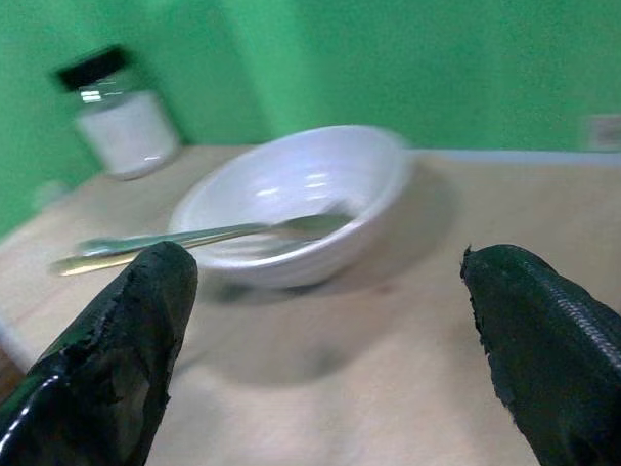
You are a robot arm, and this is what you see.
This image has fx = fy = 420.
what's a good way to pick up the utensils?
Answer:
pinch them by the handles sticking out past the rim
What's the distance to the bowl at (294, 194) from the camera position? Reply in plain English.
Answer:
Its depth is about 12.3 inches.
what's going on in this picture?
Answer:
a gripper with two dark, shiny fingers is facing a tabletop with a white bowl, some metal utensils resting in it and a jar, all in front of a green backdrop.
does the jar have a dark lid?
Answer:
yes, it's black
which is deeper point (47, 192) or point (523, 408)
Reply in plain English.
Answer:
Point (47, 192) is further away.
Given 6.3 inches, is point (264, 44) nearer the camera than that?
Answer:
No.
